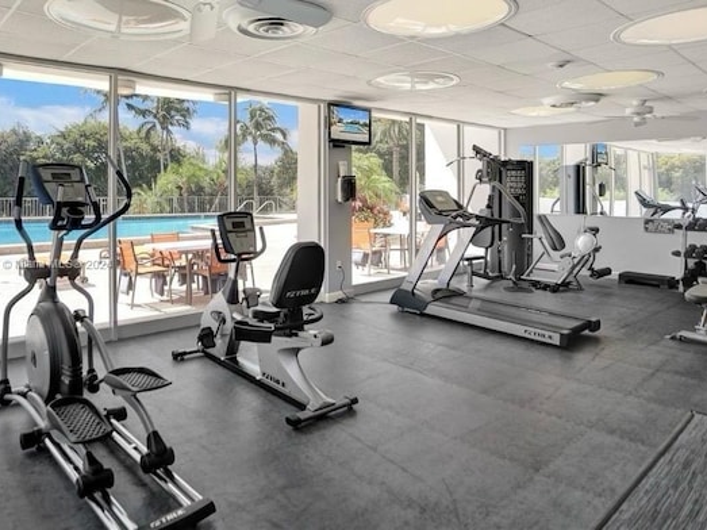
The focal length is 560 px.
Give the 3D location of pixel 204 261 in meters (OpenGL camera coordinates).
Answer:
(-1.64, 0.04, -6.22)

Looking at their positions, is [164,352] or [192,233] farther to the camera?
[192,233]

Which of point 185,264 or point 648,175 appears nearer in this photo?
point 185,264

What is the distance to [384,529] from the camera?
2326 millimetres

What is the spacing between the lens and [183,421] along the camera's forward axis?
346 cm

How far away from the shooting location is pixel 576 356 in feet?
15.5

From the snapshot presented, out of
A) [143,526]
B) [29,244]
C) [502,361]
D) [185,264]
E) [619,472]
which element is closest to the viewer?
[143,526]

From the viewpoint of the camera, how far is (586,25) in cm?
381

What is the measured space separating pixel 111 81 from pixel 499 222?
4185 millimetres

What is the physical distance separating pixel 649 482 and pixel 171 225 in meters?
5.00

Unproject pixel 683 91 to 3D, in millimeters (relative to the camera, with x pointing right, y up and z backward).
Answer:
(3787, 1993, -6319)

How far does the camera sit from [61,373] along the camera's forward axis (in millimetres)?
3045

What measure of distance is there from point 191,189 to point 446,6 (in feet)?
11.6

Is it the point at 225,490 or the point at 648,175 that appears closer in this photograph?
the point at 225,490

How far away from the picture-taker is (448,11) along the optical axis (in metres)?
3.66

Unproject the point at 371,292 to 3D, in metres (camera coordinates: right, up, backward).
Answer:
(0.25, -0.39, -7.82)

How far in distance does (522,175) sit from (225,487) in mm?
7236

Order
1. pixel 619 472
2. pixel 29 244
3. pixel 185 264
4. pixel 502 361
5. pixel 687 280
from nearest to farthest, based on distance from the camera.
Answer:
pixel 619 472 < pixel 29 244 < pixel 502 361 < pixel 185 264 < pixel 687 280

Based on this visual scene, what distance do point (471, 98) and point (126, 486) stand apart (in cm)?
581

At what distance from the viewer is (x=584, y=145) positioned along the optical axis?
30.0 ft

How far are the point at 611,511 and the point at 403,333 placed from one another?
10.6 ft

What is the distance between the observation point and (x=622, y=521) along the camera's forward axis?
92.7 inches

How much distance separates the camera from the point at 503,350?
4.94 metres
